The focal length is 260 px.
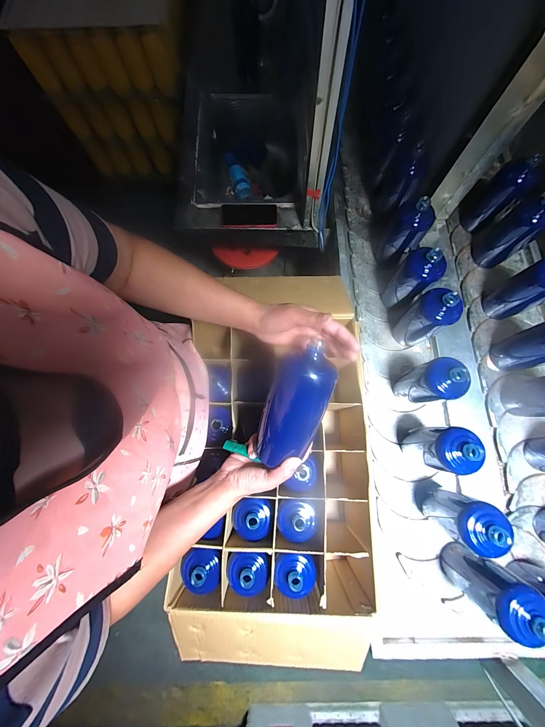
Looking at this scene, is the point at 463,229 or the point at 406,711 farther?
the point at 406,711

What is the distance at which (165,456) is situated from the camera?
288mm

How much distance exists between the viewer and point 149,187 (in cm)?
154.2

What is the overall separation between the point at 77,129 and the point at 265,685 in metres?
2.595

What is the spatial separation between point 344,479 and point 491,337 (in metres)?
0.514

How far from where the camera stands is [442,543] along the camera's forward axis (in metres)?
0.557

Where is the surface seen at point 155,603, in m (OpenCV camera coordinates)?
(-0.502, 1.023, 1.125)

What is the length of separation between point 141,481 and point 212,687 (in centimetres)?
146.2

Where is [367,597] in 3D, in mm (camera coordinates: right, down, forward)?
(175, 430, 485)

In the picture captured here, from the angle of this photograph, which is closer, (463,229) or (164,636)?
(463,229)

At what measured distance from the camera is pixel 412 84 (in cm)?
67.5

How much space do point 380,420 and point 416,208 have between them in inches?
18.43

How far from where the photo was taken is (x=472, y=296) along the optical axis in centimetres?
69.0

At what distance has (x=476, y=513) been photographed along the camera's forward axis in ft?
1.428

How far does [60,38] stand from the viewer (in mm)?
899

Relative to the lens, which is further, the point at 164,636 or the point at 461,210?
the point at 164,636

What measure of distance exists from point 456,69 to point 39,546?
110.5cm

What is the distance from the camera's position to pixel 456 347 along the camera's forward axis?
2.128 ft

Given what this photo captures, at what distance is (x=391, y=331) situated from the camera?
0.676 meters

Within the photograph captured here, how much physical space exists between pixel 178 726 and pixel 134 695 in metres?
0.210

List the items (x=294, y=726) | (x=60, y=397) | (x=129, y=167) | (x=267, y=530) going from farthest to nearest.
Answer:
(x=129, y=167), (x=294, y=726), (x=267, y=530), (x=60, y=397)

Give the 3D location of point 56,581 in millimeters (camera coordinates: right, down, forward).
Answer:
(-140, 141, 171)

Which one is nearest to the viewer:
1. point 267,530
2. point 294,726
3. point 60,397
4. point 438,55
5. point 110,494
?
point 60,397
